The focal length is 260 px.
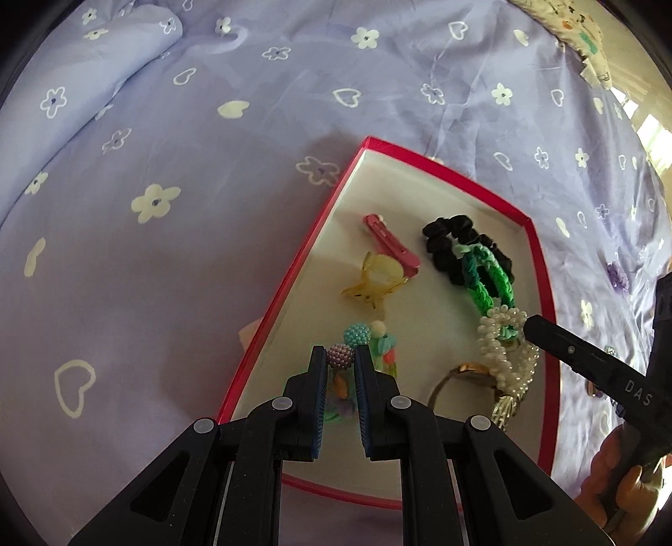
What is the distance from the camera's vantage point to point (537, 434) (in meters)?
0.132

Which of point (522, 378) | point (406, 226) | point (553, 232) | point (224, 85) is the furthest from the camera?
point (553, 232)

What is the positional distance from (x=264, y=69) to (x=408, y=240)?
31.6 cm

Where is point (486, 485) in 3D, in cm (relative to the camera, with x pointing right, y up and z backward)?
(3.6, -4.8, -4.1)

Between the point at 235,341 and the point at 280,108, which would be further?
the point at 280,108

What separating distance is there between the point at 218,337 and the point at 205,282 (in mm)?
38

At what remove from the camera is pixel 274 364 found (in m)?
0.139

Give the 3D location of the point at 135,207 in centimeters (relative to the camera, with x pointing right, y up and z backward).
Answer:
(-16.7, 6.6, -16.0)

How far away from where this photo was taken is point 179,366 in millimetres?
125

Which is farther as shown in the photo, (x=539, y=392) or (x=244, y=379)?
(x=539, y=392)

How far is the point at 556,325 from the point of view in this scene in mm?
122

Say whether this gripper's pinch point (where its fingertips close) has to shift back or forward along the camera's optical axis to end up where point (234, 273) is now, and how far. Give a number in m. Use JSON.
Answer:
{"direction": "forward", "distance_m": 0.029}

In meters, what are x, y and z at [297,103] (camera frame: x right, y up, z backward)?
(-0.048, 0.220, -0.254)

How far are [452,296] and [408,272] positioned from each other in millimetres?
42

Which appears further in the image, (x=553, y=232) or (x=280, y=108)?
(x=553, y=232)

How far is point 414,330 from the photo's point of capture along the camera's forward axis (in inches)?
6.65

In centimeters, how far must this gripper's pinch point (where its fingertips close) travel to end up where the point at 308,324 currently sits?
3.2

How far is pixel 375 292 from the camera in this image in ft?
0.512

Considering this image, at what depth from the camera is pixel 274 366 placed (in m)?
0.138

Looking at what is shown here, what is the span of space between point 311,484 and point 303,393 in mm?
67

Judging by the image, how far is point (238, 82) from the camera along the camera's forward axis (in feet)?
0.810

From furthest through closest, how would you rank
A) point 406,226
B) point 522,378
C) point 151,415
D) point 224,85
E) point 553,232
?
point 553,232 > point 224,85 > point 406,226 > point 522,378 > point 151,415

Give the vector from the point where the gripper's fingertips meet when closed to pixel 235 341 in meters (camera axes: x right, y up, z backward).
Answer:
(-0.059, 0.004, -0.010)

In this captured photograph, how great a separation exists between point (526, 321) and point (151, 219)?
281 mm

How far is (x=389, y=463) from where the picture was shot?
0.124 metres

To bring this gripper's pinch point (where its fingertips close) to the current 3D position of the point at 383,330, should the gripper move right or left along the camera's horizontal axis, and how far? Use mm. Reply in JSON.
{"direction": "right", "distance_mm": 25}

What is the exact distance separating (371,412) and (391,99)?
1.217 ft
